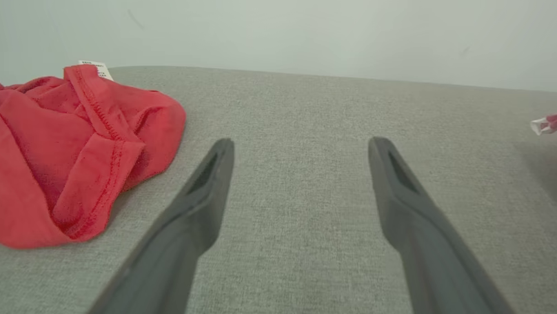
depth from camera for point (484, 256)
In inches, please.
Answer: ~8.1 inches
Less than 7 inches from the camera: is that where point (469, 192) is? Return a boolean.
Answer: false
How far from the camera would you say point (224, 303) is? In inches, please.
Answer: ~7.5 inches
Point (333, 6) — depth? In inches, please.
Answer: ~21.4 inches
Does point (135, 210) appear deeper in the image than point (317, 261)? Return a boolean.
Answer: true
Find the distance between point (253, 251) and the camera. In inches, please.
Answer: ~8.4 inches
